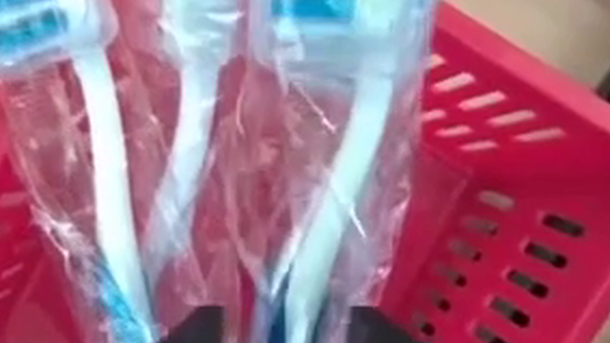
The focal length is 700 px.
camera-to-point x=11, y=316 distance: 16.5 cm
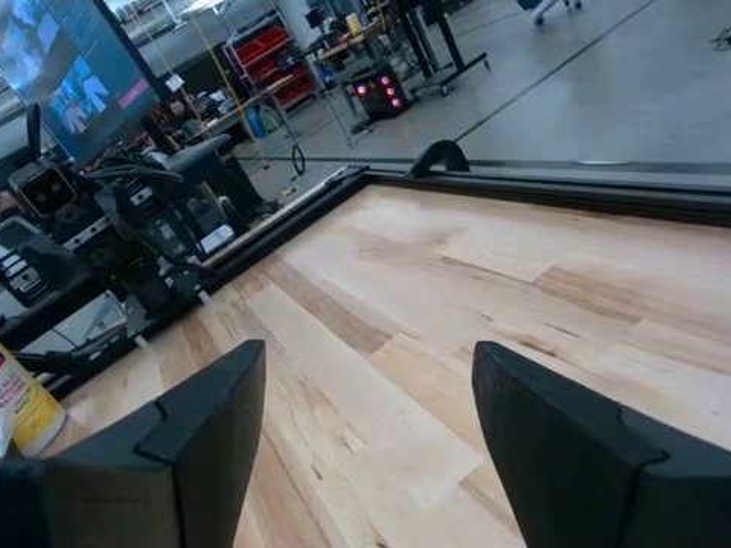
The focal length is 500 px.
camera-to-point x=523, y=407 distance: 8.6 cm
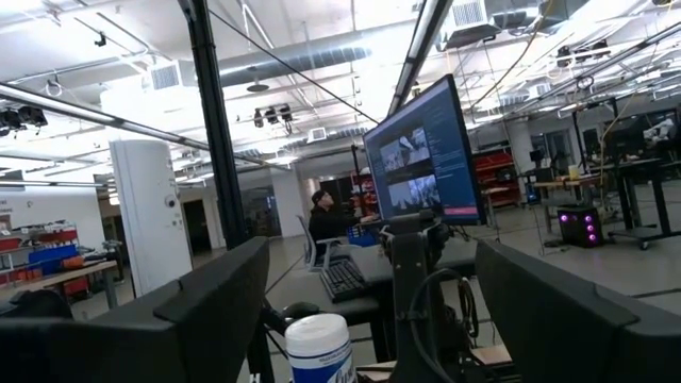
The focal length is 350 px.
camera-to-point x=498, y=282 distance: 9.3 cm
